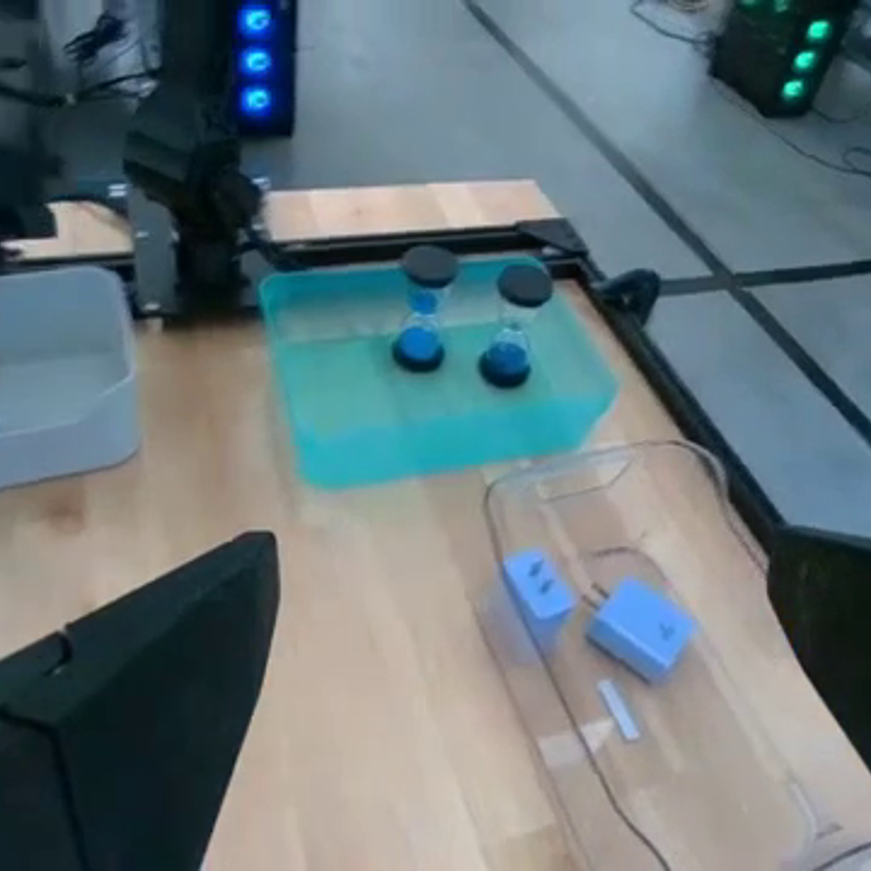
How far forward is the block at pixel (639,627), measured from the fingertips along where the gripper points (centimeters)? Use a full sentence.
Moving straight along its axis, the tool tip reaches the level of the block at pixel (639,627) after 33.6 centimeters.

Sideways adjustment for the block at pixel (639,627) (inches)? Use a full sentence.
Relative to the jaws, the side-to-side position of the block at pixel (639,627) is 4.1 inches to the right.

